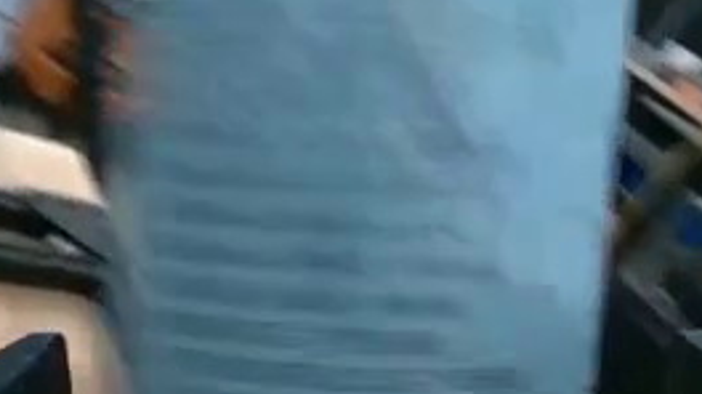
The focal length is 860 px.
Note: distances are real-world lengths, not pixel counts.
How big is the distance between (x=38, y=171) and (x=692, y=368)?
577mm

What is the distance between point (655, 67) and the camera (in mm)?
4233

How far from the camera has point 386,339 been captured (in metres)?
0.09

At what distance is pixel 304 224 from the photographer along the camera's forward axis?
0.274ft

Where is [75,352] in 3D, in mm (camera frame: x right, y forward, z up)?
(-158, 483, -89)

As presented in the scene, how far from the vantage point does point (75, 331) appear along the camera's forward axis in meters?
0.50

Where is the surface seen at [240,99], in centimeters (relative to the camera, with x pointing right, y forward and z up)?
(-1.1, 8.2, 0.9)

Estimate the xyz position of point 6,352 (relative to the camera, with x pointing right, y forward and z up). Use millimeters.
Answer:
(-39, 95, -18)

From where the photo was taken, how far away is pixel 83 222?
57.2 centimetres

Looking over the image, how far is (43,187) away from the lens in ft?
1.97

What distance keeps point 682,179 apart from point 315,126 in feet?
10.59

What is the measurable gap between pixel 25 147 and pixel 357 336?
602 millimetres

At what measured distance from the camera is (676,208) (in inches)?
131.85

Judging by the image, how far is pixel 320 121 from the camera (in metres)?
0.08

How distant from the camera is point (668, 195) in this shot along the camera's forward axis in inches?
131.06
